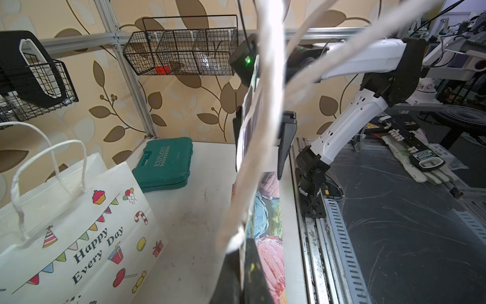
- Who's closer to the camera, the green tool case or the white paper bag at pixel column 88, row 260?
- the white paper bag
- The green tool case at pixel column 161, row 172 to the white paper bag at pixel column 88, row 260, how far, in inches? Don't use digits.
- thirteen inches
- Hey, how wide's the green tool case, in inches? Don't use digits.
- seven inches
